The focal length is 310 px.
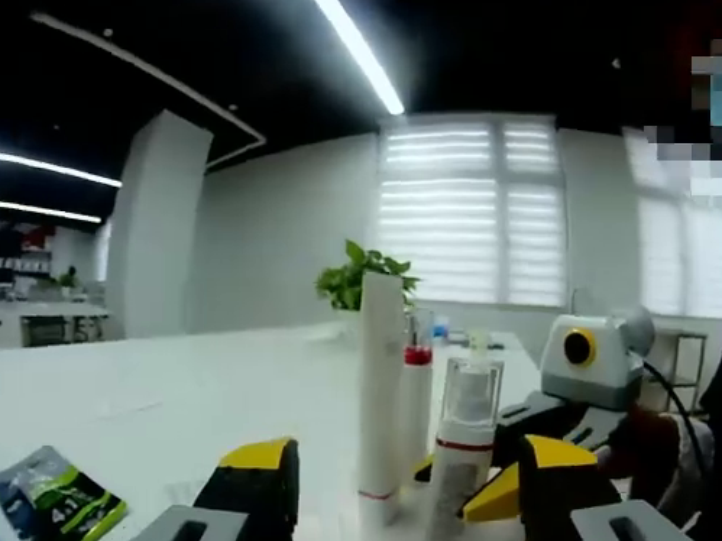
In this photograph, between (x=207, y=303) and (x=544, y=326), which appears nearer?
(x=544, y=326)

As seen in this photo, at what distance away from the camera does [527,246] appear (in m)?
2.212

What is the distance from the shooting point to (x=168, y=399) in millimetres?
388

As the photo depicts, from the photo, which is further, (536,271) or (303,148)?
(303,148)

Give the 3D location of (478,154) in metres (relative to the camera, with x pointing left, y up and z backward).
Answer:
(-1.010, 1.071, -2.473)

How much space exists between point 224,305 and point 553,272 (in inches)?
132.43

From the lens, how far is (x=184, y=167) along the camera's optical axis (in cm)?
251.7

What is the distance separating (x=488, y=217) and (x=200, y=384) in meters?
2.410

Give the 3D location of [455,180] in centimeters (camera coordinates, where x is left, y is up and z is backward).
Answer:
(-80.2, 81.0, -253.1)

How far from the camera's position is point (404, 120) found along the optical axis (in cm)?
278.4

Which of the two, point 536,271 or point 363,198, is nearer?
point 536,271

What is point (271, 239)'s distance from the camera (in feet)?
10.334

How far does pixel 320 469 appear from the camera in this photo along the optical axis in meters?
0.260

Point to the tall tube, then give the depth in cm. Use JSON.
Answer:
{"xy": [381, 385], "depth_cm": 18.3}

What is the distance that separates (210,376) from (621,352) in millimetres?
654

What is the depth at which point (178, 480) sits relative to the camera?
19.6 centimetres

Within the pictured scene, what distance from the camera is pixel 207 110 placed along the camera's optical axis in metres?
2.529

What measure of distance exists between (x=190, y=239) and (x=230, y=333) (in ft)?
6.369
